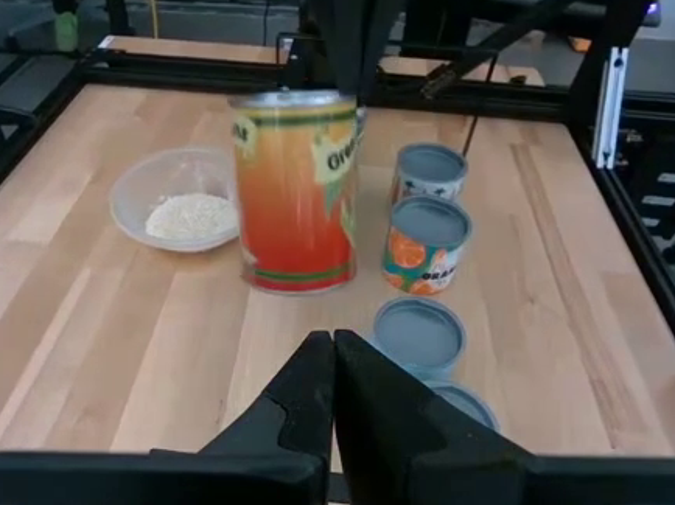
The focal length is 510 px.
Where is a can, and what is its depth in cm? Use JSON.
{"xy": [296, 125], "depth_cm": 24.0}
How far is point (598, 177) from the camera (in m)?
0.633
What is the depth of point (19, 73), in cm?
258.7
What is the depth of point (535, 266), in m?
0.517
